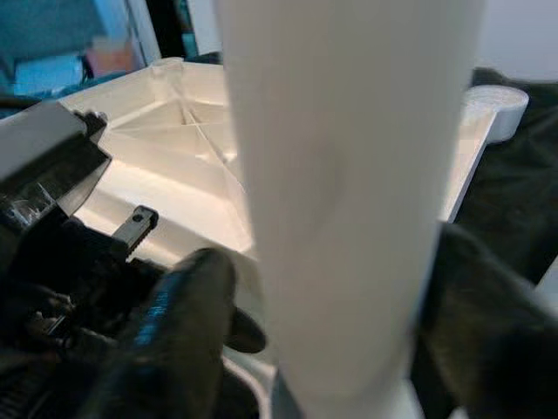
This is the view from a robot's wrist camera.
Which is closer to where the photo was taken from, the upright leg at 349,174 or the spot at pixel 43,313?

The upright leg at 349,174 is the nearer one.

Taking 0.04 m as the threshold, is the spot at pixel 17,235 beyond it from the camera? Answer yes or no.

Yes

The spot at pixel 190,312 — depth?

Depth: 6.8 cm.

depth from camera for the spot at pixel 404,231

Looks like 6.5 cm.

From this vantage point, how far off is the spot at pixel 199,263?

About 8.2 cm from the camera.

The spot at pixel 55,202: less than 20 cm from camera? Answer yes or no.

Yes

